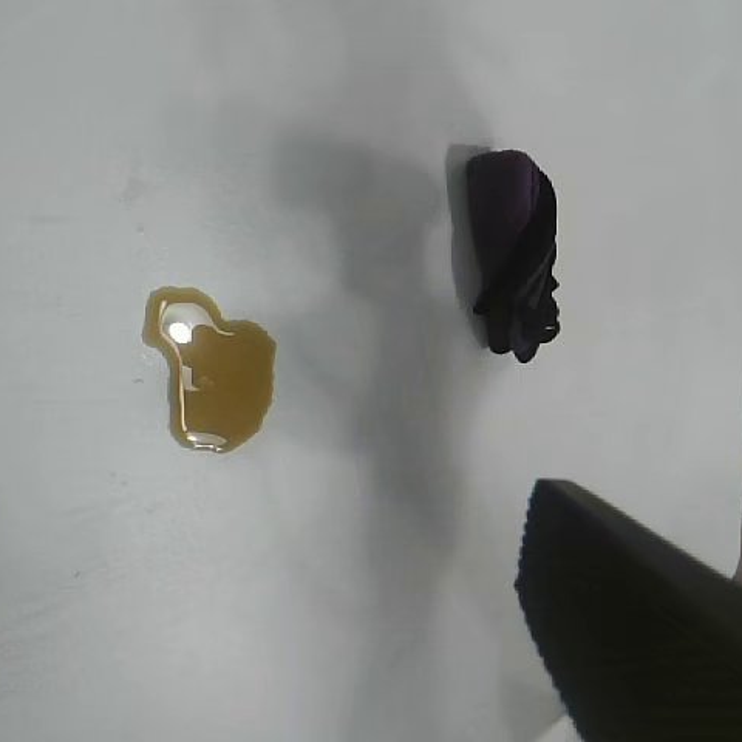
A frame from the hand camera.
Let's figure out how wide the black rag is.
I'd put it at 38 millimeters.
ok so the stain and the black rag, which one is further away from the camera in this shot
the black rag
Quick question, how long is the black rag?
I'd guess 106 millimeters.
